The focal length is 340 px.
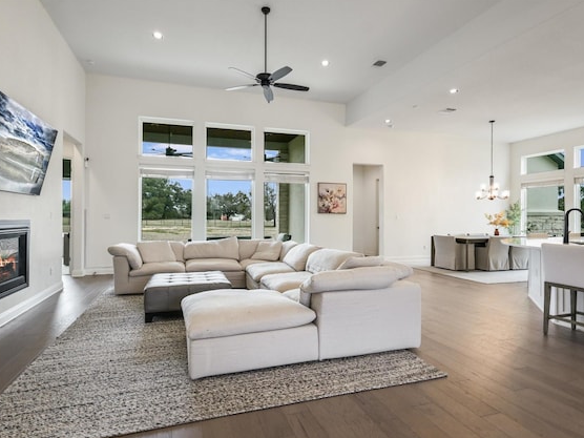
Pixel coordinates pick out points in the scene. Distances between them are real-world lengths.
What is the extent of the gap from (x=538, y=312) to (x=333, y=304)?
3.13 m

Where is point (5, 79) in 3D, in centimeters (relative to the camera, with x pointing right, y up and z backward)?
(-307, 150, -358)

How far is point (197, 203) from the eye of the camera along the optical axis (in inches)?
286

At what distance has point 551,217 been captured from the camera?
904 cm

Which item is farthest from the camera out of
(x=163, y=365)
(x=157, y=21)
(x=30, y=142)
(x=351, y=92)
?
(x=351, y=92)

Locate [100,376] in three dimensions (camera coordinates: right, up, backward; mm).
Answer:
(-1334, -1096, -2340)

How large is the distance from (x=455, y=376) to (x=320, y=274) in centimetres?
119

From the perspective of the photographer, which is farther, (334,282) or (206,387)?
(334,282)

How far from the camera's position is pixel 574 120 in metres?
7.49

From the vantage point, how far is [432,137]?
29.9 ft

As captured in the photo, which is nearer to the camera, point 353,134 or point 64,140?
point 64,140

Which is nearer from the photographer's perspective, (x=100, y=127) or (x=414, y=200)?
(x=100, y=127)

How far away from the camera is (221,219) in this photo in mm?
7511

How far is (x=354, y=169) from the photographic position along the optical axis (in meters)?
9.70

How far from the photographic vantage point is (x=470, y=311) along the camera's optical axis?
13.8 ft

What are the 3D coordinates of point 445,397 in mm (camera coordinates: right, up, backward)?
(970, -1126, -2156)

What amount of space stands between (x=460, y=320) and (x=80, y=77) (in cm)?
731

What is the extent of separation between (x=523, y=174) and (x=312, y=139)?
6143 millimetres

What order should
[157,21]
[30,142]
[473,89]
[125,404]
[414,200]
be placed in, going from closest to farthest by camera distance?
[125,404] → [30,142] → [157,21] → [473,89] → [414,200]

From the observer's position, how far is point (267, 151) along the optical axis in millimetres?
7850

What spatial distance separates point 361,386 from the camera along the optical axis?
2267mm

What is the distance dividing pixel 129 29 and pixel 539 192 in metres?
10.2

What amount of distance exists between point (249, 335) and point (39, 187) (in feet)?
12.4
